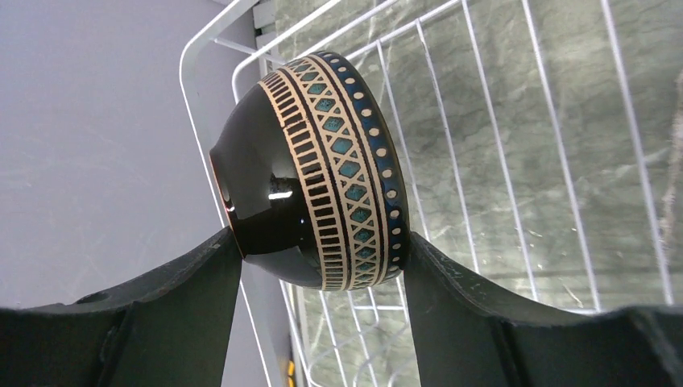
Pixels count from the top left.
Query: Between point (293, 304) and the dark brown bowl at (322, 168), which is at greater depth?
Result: Point (293, 304).
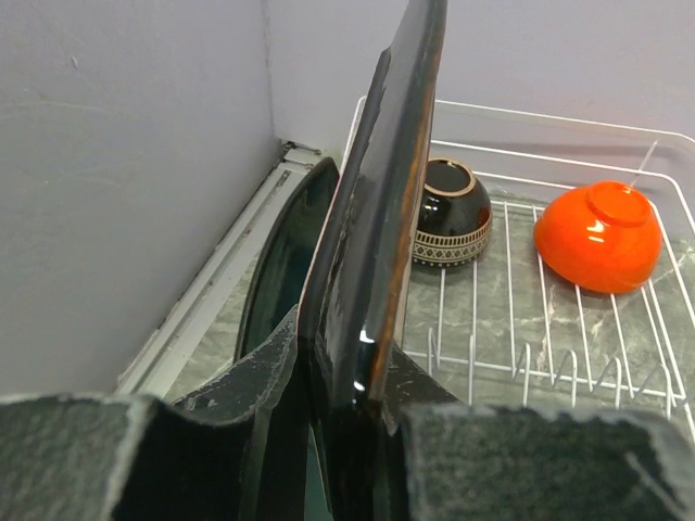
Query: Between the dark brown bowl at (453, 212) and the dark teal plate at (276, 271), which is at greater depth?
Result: The dark brown bowl.
